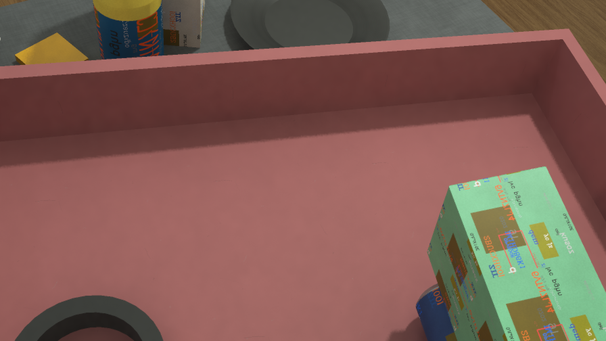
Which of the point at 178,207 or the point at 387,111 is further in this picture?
the point at 387,111

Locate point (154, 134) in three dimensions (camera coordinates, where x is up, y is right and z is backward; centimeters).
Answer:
(3.1, -12.9, -58.8)

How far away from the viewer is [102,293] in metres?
0.493

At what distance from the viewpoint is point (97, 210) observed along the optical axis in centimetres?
53.5

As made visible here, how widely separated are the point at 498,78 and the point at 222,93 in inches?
10.46

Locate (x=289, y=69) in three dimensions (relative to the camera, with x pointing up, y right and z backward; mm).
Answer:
(85, -12, -573)

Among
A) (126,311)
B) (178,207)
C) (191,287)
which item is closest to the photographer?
(126,311)

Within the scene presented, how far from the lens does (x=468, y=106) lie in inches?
25.92

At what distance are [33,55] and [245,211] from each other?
251mm

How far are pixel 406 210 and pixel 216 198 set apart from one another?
0.524ft

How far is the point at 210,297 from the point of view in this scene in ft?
1.649

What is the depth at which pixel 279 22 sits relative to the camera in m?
0.695

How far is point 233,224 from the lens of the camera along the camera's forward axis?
54.3 cm

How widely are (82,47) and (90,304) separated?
0.284m

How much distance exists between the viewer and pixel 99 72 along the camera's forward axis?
52.7 cm

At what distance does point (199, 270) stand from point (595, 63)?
1.727m

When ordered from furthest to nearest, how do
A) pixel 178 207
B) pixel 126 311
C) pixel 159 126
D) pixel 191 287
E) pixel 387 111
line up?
pixel 387 111
pixel 159 126
pixel 178 207
pixel 191 287
pixel 126 311

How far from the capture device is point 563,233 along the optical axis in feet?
1.255

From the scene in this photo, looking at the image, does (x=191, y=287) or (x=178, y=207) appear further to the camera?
(x=178, y=207)

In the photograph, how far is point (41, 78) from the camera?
20.40 inches

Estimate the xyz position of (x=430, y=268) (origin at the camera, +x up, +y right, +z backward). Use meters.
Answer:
(-0.078, 0.102, -0.542)

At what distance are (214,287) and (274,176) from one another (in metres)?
0.116

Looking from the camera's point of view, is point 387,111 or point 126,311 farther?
point 387,111
